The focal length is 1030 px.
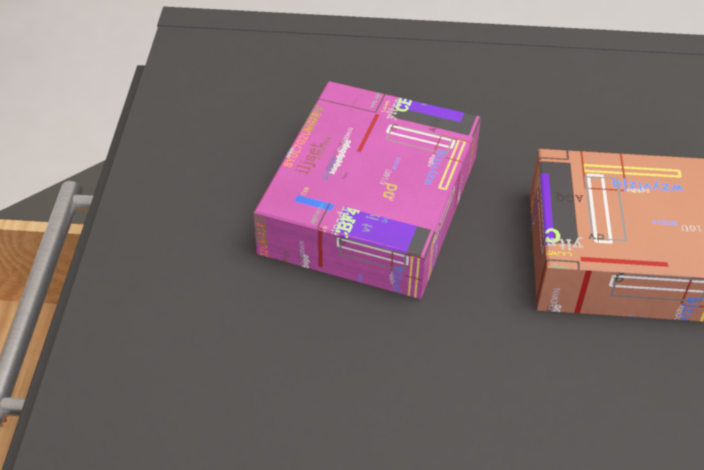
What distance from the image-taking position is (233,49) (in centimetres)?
52.1

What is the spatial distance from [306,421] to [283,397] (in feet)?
0.044

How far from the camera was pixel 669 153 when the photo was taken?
47.3 cm

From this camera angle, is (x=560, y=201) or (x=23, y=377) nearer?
(x=560, y=201)

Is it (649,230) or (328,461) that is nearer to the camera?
(328,461)

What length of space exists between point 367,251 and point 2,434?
0.326 meters

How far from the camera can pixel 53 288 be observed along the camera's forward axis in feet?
2.211

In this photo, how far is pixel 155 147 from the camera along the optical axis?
0.471 m

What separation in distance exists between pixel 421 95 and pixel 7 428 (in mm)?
328

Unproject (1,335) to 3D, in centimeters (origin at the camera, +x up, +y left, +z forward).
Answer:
(-6.6, 22.8, 66.7)

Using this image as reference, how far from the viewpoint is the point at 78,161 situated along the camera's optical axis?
197.7 centimetres

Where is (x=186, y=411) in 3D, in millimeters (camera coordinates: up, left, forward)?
(-65, 61, 376)

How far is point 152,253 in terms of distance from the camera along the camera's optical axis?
42.8 centimetres

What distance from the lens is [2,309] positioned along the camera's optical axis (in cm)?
68.2

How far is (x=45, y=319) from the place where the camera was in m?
0.677

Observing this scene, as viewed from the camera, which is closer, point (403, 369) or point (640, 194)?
point (403, 369)

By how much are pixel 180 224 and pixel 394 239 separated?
0.099m
